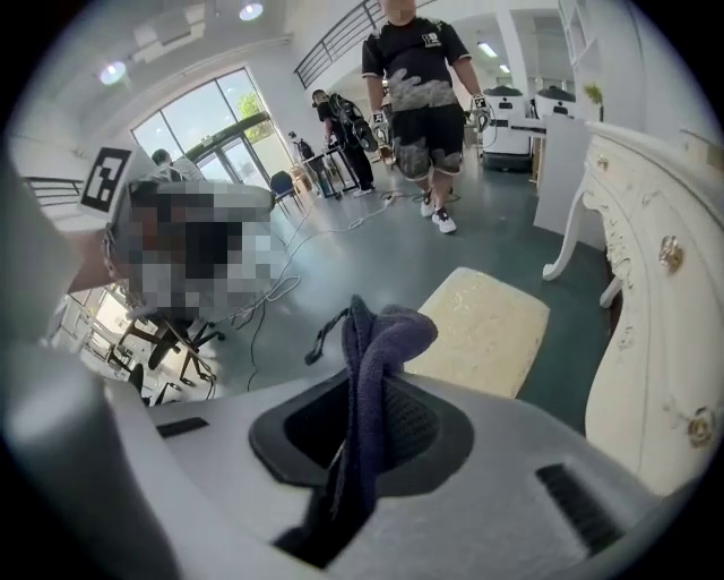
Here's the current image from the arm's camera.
| larger camera distance the dark cloth at column 369, row 363 or pixel column 430, row 160 | pixel column 430, row 160 |
| spatial distance pixel column 362, row 130 to the dark cloth at column 369, row 363 (cm) | 235.5 |
| measured depth of pixel column 398, row 141 (cm) | 83.0 |
| pixel column 445, row 133 distance from viewpoint (cm) | 73.1 |
| d(pixel column 346, row 267, pixel column 445, row 133) (cm) | 109.7 |
| closer one (pixel column 362, row 130, pixel column 346, row 267) | pixel column 346, row 267 |
| pixel column 272, row 321 depth value (cm) | 115.2 |
